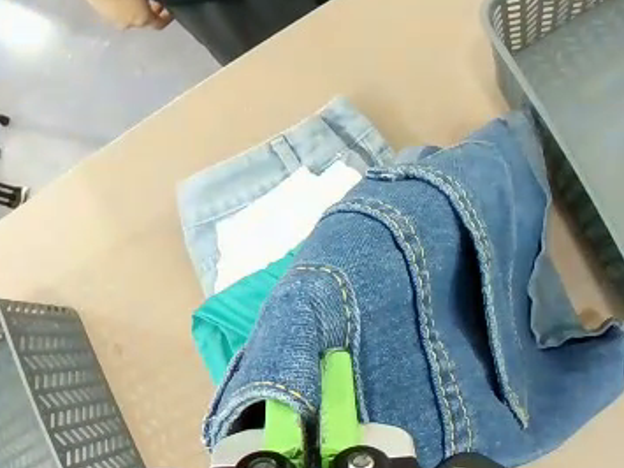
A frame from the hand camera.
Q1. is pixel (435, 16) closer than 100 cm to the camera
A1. Yes

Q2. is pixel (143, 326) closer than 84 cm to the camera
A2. Yes

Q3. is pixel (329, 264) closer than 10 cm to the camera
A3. No

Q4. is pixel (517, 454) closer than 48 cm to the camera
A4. Yes

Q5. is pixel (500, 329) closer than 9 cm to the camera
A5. No

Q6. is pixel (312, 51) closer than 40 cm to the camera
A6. No

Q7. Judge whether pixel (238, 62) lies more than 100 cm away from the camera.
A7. No

